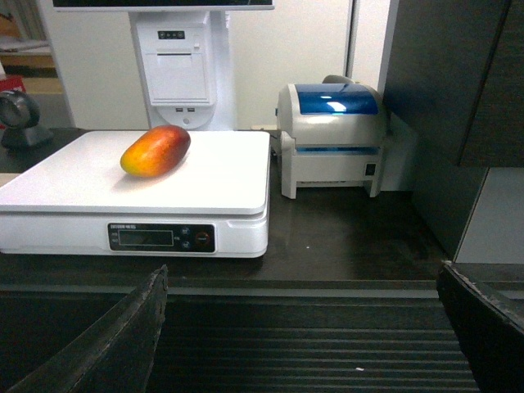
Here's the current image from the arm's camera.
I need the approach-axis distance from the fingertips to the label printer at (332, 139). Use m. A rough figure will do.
0.43 m more.
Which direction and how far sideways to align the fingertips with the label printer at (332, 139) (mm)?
For the label printer at (332, 139): 86 mm to the right.
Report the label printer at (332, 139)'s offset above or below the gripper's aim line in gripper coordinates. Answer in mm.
The TCP, moving up or down in the gripper frame to center on the label printer at (332, 139), needs to go 105 mm down.
